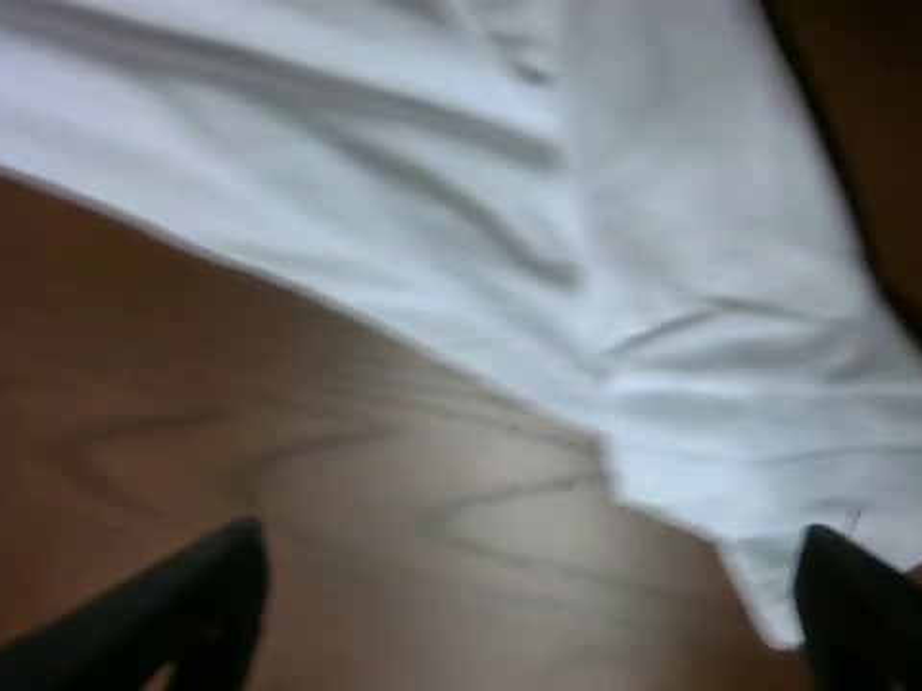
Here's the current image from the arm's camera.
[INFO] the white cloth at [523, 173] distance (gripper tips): 16.8 centimeters
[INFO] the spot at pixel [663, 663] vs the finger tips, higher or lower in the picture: lower
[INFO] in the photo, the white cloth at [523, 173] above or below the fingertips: above
